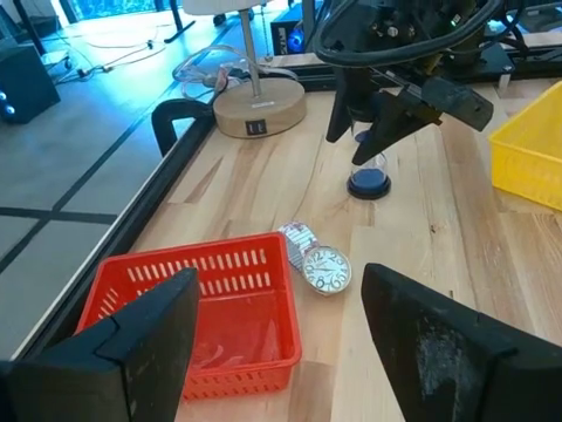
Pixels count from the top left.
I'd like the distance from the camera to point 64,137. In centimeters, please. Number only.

270.9

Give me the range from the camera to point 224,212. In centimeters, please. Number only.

42.4

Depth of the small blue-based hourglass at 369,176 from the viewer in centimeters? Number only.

41.5

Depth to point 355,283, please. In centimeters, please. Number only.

32.7

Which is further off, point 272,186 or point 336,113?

point 272,186

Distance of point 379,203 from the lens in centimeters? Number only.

40.2

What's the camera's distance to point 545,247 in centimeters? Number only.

33.3

